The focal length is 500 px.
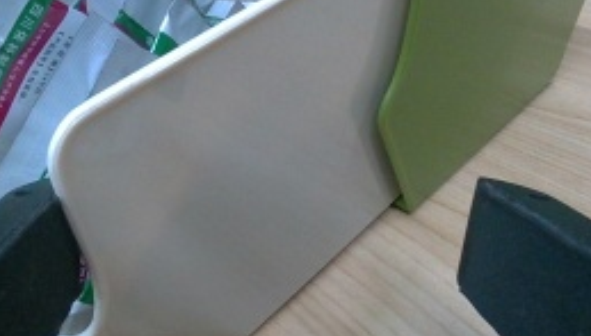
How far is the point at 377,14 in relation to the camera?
0.130 metres

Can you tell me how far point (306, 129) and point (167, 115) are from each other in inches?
2.11

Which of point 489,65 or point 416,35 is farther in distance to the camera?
point 489,65

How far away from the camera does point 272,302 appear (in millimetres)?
165

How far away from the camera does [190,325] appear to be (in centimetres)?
12.4

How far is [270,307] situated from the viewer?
165 millimetres

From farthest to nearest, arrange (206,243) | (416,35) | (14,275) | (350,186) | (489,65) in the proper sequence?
(489,65)
(350,186)
(416,35)
(206,243)
(14,275)

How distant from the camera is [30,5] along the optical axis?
0.155 metres

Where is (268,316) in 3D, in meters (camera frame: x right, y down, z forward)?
(-0.010, 0.050, 0.167)

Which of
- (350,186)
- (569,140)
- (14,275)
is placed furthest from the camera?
(569,140)

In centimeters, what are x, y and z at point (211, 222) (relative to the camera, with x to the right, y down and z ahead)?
(-1.8, 1.1, 10.1)

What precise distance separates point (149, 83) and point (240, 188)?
0.037 metres

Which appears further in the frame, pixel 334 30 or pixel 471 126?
pixel 471 126

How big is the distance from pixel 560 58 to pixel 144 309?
0.761 feet

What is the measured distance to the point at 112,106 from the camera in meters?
0.070

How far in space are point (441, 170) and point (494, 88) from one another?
3.6cm

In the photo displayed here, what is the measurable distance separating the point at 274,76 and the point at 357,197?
8.5 cm

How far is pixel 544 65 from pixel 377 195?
0.112m

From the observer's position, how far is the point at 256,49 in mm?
100

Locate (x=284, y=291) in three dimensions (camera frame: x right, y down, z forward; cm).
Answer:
(-0.4, 4.2, 16.8)

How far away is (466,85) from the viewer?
0.594ft

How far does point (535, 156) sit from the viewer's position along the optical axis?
0.748ft

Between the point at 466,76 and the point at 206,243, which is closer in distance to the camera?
the point at 206,243
